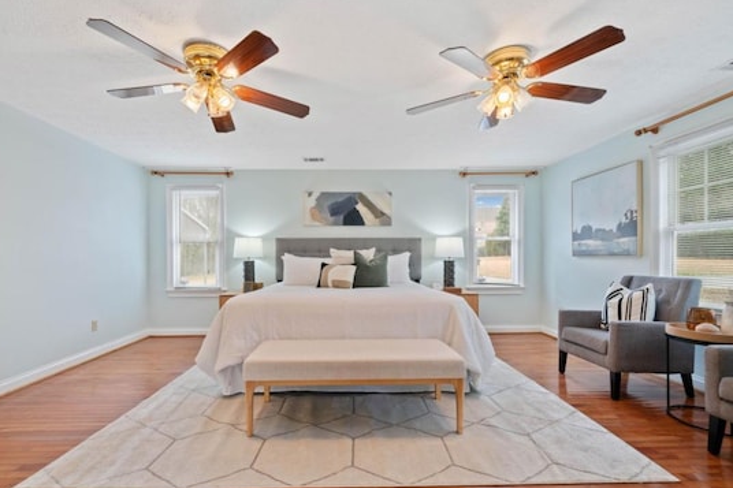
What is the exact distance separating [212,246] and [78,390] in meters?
2.60

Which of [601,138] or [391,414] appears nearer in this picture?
[391,414]

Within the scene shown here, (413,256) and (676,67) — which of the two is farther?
(413,256)

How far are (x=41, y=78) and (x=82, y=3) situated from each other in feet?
3.70

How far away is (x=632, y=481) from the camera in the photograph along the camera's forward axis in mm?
1754

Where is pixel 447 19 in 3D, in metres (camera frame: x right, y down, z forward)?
(0.42, -1.16, 1.97)

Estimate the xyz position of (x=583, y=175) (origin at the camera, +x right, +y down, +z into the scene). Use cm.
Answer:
(259, -80, 453)

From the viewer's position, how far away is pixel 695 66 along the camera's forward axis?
2563 mm

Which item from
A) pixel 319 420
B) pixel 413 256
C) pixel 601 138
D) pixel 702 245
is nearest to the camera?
pixel 319 420

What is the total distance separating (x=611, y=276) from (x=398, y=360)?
315 centimetres

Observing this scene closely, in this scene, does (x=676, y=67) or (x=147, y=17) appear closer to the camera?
(x=147, y=17)

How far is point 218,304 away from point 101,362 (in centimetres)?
157

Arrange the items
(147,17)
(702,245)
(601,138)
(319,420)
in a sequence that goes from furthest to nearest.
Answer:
(601,138), (702,245), (319,420), (147,17)

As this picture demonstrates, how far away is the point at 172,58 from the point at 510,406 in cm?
313

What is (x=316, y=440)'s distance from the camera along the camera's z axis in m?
2.09

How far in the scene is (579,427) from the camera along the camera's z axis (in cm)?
232

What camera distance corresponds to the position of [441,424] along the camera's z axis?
232 centimetres

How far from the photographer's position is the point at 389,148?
4.25m

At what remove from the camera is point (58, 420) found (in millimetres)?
2293

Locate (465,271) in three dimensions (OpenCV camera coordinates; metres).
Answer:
(1.42, 0.41, 5.29)

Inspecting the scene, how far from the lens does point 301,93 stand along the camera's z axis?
9.22 ft

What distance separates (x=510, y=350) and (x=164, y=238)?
4811 mm

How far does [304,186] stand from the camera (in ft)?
17.1
